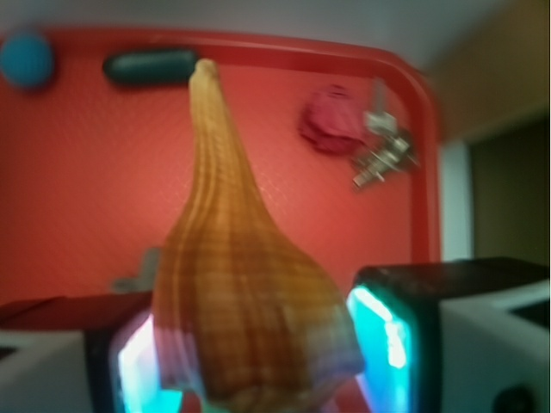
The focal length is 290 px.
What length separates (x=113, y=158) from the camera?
235 millimetres

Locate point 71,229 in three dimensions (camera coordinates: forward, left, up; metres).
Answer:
(0.228, 0.157, -0.015)

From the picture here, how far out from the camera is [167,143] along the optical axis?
0.790 ft

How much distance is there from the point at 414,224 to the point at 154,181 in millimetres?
232

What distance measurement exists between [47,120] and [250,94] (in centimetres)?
17.7

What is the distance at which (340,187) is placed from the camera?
0.25m

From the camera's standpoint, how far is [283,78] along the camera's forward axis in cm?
25.5

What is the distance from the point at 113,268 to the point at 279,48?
232mm

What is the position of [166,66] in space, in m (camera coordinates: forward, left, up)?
(0.230, 0.079, 0.119)

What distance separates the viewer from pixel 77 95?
0.23m

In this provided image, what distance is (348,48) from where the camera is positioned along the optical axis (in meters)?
0.25

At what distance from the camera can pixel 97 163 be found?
0.23 metres

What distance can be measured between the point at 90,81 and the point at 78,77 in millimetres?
11

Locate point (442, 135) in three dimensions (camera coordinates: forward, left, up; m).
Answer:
(0.255, -0.168, 0.070)

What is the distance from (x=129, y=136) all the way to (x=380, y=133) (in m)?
0.22

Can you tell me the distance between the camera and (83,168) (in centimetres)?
23.2

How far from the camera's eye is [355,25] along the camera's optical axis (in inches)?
9.22

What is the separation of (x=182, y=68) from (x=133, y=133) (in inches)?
2.73
